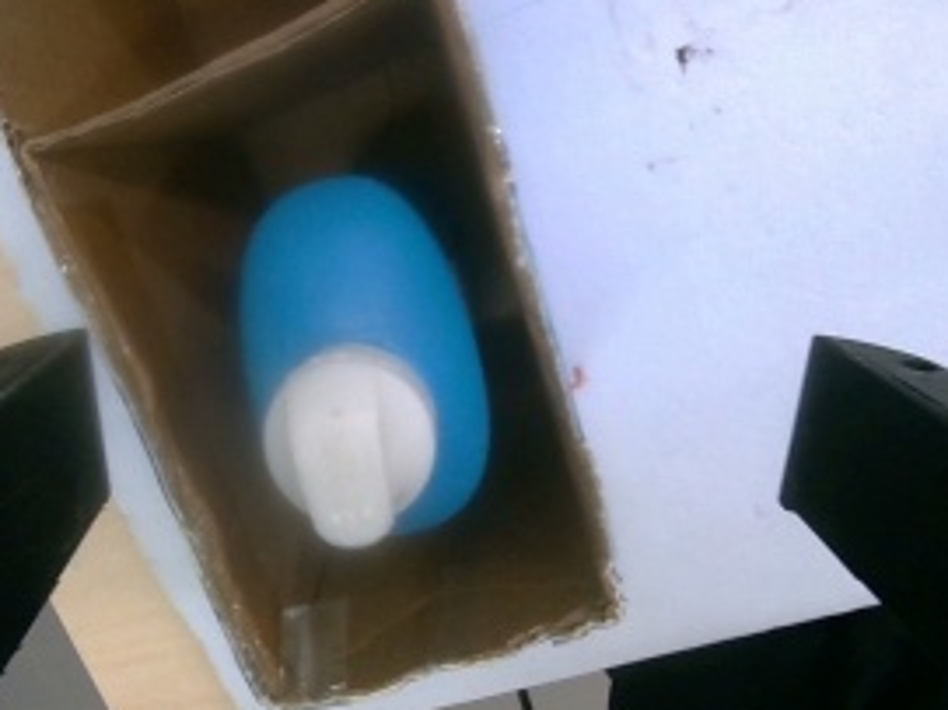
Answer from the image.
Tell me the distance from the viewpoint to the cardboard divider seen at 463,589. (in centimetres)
21.6 centimetres from the camera.
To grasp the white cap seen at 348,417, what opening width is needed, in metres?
Around 0.032 metres, I'd say.
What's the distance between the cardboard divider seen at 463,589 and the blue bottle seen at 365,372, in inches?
About 4.1 inches apart.
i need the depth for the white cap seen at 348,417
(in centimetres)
Close to 13.5 centimetres.
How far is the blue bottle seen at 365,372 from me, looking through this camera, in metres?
Its depth is about 0.140 metres.
